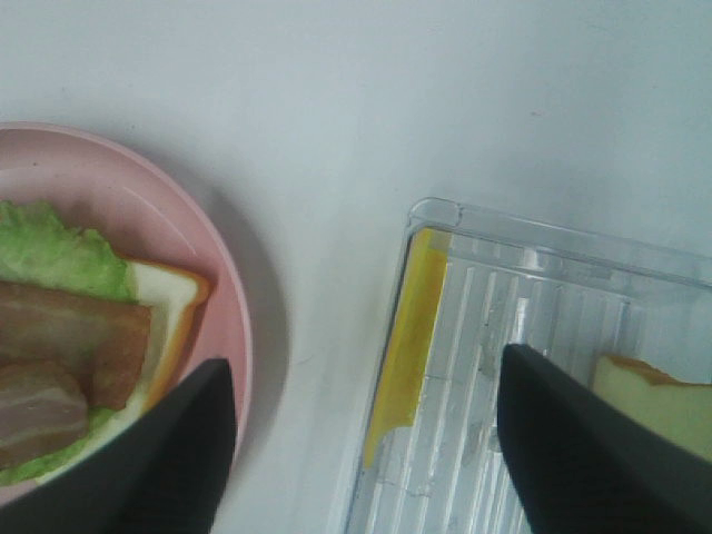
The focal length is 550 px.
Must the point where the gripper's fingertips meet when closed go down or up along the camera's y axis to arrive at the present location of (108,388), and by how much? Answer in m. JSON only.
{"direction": "down", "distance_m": 0.025}

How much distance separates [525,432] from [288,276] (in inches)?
6.99

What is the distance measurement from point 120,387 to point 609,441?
19.5cm

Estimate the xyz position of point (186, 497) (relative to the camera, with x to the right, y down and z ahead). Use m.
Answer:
(-0.028, 0.041, 0.091)

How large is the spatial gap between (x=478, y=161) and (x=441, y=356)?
97 mm

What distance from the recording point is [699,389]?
0.199m

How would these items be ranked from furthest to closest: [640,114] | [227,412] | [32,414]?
[640,114], [32,414], [227,412]

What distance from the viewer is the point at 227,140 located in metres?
0.274

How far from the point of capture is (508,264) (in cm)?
27.1

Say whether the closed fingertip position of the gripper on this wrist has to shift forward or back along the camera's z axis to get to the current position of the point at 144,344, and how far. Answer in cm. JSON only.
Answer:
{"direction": "forward", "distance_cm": 10.6}

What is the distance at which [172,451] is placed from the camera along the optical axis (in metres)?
0.086

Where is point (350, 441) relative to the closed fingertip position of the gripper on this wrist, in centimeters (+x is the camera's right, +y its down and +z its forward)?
(-0.3, 6.0, 14.2)

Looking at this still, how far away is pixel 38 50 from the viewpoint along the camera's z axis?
27.6 centimetres

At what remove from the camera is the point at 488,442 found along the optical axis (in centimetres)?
26.4

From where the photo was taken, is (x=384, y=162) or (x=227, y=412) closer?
(x=227, y=412)

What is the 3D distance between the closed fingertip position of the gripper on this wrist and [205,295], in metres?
0.145

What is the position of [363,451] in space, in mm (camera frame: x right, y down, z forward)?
(3, 95, 259)

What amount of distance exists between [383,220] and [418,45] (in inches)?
3.58

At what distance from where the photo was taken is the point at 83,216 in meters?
0.262

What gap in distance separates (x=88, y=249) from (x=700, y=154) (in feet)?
0.956

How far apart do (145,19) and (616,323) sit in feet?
0.901

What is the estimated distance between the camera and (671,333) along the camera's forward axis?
0.271 metres

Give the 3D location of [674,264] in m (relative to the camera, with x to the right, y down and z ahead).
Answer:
(0.133, 0.007, 0.234)

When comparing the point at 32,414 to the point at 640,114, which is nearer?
the point at 32,414

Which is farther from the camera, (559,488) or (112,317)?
(112,317)

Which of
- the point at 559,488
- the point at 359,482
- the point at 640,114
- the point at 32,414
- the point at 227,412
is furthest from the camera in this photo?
the point at 640,114

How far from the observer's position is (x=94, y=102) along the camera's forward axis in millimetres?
274
